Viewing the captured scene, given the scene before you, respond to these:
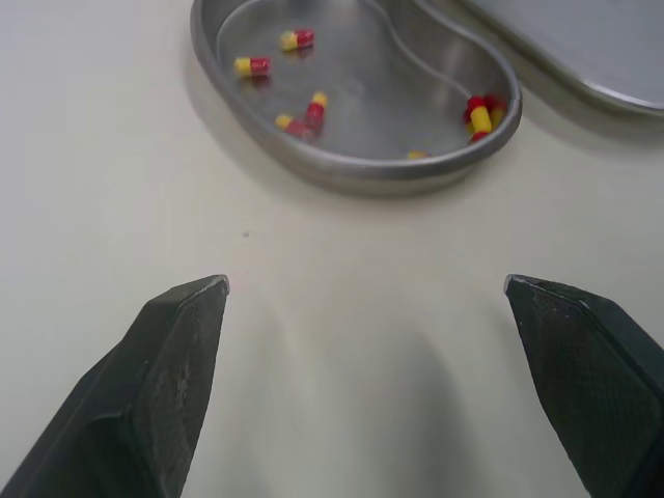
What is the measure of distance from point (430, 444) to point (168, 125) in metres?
0.156

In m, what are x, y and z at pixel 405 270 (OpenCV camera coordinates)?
(0.025, 0.008, 0.142)

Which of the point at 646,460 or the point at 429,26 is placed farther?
the point at 429,26

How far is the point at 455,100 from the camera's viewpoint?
0.595 ft

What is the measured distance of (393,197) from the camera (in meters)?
0.157

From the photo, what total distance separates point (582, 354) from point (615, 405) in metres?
0.010

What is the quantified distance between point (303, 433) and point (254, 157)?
4.19 inches

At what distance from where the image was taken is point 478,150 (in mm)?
147

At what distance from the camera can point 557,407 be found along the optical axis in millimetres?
80

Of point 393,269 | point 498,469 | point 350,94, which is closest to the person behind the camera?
point 498,469

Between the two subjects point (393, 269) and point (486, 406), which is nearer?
point (486, 406)

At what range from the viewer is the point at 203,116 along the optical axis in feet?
0.588

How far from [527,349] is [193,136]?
0.147 m

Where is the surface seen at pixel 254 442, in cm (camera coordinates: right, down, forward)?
(-2.1, 5.3, 11.1)

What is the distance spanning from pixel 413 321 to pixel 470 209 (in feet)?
0.175

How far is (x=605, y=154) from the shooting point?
174mm

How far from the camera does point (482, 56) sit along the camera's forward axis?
176 millimetres

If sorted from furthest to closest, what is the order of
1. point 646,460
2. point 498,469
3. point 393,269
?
point 393,269 → point 498,469 → point 646,460

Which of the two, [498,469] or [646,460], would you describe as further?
[498,469]

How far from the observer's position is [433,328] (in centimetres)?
13.1

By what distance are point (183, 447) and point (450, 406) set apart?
78 millimetres

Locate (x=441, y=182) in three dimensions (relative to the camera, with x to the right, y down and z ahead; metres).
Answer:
(0.040, -0.024, 0.153)

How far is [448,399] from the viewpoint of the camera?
12.0 cm
